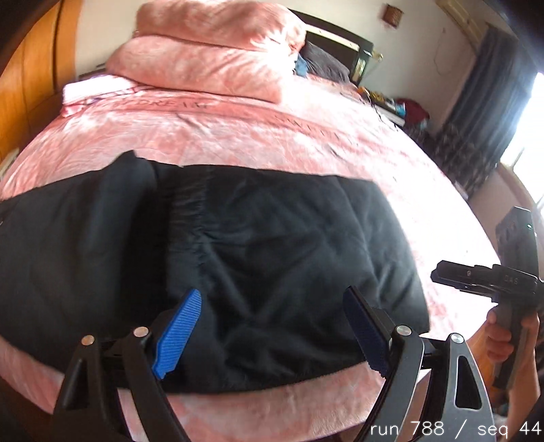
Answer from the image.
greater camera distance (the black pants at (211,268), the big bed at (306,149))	the big bed
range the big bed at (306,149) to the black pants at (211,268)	328 millimeters
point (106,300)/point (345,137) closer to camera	point (106,300)
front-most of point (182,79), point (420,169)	point (182,79)
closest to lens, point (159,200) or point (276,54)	point (159,200)
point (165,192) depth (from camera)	199 millimeters
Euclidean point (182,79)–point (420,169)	851 millimeters
